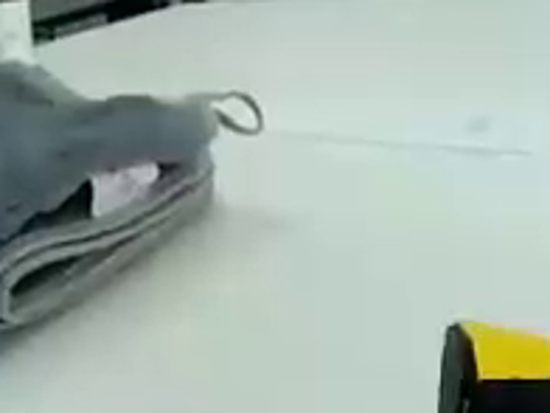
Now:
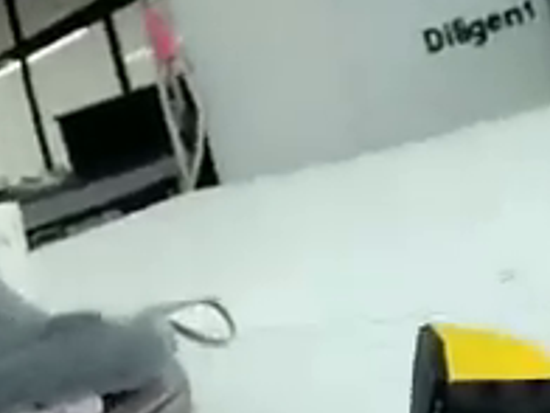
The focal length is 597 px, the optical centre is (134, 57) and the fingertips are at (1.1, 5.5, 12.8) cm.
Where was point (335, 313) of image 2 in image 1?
[339, 127]
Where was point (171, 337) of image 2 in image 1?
[213, 121]
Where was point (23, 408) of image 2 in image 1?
[99, 171]
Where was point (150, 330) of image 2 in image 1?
[198, 112]
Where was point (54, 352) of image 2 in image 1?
[117, 126]
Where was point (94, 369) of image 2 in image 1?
[153, 141]
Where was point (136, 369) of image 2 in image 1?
[183, 145]
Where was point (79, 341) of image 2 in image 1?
[138, 117]
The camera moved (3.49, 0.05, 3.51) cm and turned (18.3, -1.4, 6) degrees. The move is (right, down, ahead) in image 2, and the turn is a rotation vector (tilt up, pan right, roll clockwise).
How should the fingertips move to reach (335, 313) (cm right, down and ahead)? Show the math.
Same point in image 1: (339, 127)
Lens distortion: too large to triangulate
Depth by eye ≈ 30.2 cm
Right of the camera ≈ 11.3 cm
Down from the camera ≈ 14.4 cm
Offset = (right, down, depth) - fingertips = (11.3, 14.4, 30.2) - (1.1, 5.5, 12.8) = (10.2, 8.9, 17.4) cm
Between the fingers? no
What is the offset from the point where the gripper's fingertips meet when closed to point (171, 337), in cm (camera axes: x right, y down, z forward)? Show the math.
Same point in image 1: (213, 121)
Lens distortion: large, but it has little effect on this depth
With the camera's turn undone = (213, 121) rotated by (-18.3, 1.4, -6) degrees = (253, 318)
Parallax in x = 253 - 171 = 82 px
Pixels from centre = 253 - 134 = 119 px
Depth = (focal length · move right - pixels from centre · move ahead) / parallax = (597 · 3.49 - 119 · 3.51) / 82 = (2083.53 - 417.69) / 82 = 1665.84 / 82 = 20.3 cm
Right of the camera ≈ 1.4 cm
Down from the camera ≈ 10.3 cm
Offset = (right, down, depth) - fingertips = (1.4, 10.3, 20.3) - (1.1, 5.5, 12.8) = (0.3, 4.8, 7.5) cm
Between the fingers? no
